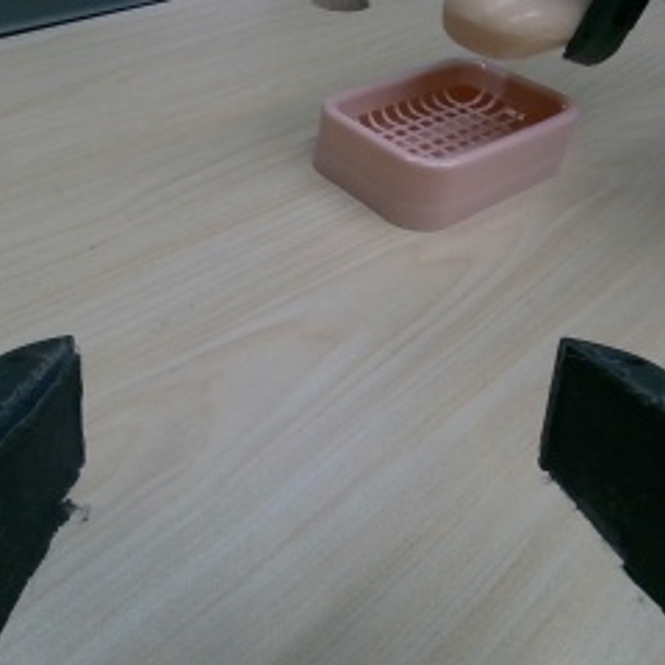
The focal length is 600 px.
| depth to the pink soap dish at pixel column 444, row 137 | 0.318 meters. |
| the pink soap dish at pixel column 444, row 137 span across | 0.131 meters. |
